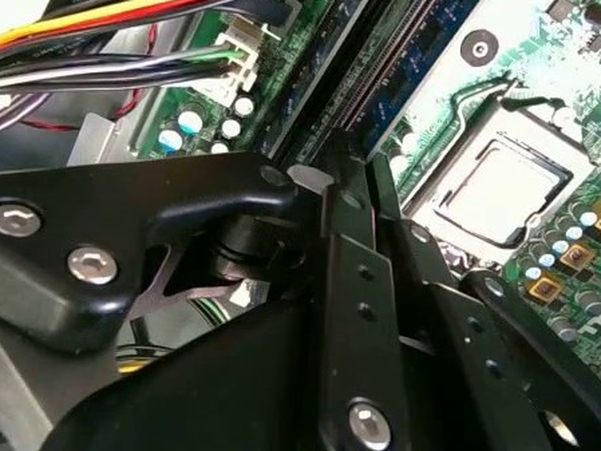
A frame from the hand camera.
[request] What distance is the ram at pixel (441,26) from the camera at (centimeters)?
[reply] 15.3 cm
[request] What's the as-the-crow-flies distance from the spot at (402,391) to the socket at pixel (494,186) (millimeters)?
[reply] 130 mm
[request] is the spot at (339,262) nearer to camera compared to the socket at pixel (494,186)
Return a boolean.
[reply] True
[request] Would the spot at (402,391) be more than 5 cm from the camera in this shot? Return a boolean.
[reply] True
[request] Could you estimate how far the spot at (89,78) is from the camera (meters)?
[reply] 0.120 m
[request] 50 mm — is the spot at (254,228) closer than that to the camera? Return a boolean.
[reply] False
